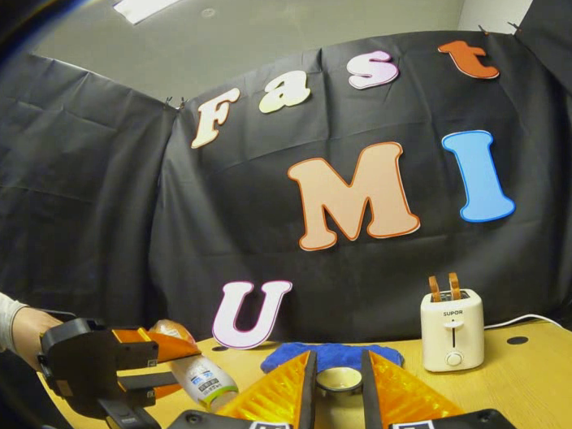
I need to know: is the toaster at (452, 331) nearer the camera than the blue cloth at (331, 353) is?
yes
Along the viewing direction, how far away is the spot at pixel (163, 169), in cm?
130 centimeters
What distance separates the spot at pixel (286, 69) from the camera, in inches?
47 inches
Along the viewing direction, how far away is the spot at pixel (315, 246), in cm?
79 centimeters
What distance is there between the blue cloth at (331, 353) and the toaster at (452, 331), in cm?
30 centimeters
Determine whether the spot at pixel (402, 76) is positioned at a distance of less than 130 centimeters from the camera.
yes
